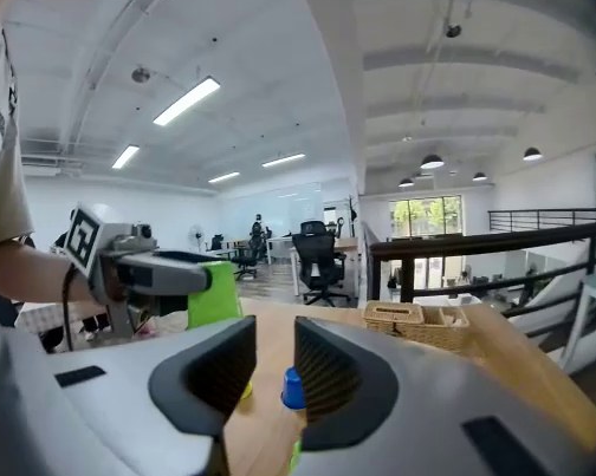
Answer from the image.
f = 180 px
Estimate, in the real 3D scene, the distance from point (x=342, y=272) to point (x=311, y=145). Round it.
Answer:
The vector from point (x=342, y=272) to point (x=311, y=145) has a length of 4.3 m.
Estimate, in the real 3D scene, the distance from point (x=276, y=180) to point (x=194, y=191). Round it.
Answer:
The vector from point (x=276, y=180) to point (x=194, y=191) has a length of 3.0 m.
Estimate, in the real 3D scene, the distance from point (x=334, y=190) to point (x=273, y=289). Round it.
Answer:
The vector from point (x=334, y=190) to point (x=273, y=289) has a length of 3.5 m.
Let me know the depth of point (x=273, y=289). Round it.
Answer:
In this image, the depth of point (x=273, y=289) is roughly 3.2 m.
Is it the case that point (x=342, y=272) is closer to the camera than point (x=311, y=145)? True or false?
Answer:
true
